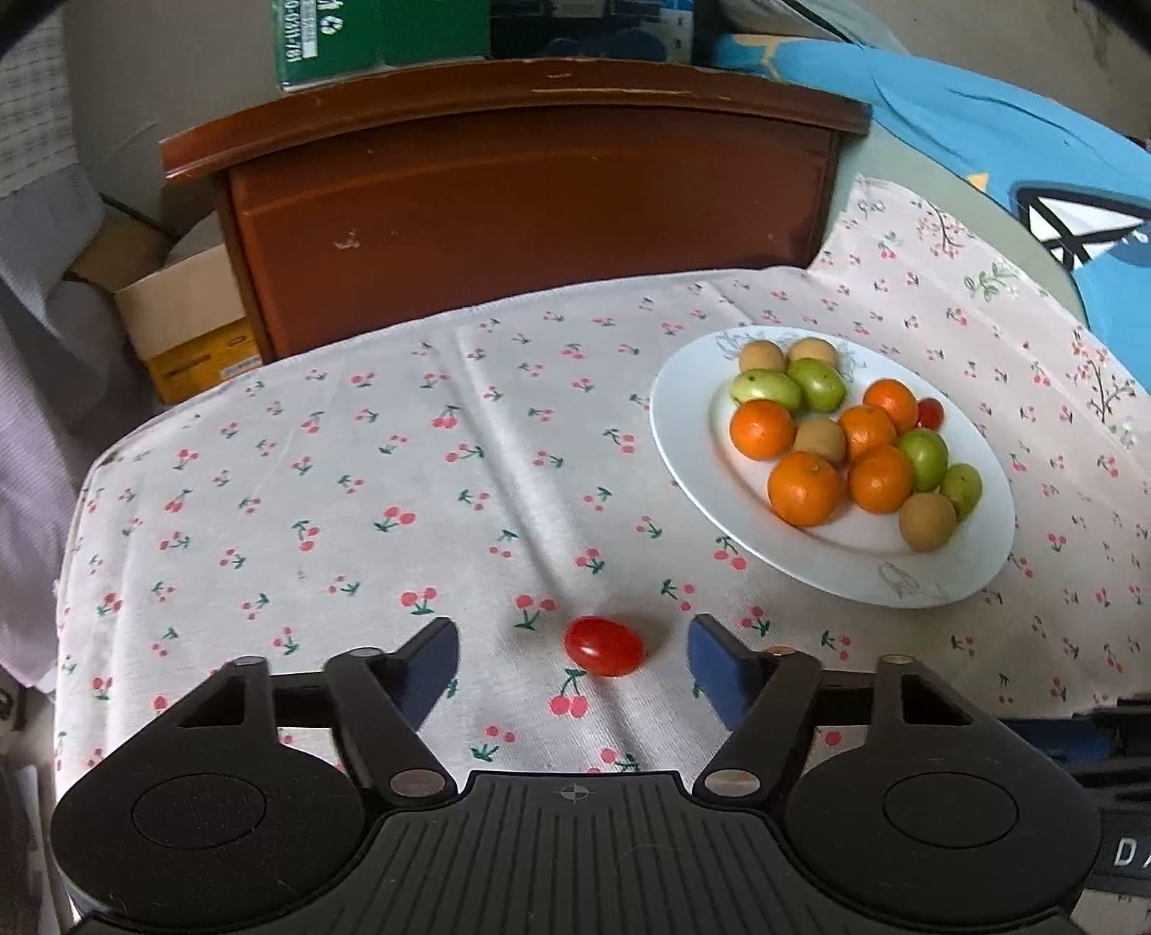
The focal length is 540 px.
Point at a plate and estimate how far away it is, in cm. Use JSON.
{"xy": [857, 557], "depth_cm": 20.0}
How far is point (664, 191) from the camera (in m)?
0.325
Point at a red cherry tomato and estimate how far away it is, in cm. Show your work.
Location: (605, 647)
Opposite edges: (564, 633), (641, 662)
Size in the image = √((641 - 564)² + (662 - 633)²) = 82 px
Real size ≈ 2.7 cm
Distance = focal length × real size / size in the image = 540 × 2.7 / 82 = 17.8 cm
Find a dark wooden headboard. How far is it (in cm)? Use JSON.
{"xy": [373, 203], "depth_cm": 26.0}
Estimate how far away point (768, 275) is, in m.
0.387
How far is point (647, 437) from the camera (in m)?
0.261
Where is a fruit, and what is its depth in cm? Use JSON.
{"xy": [805, 488], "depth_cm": 20.4}
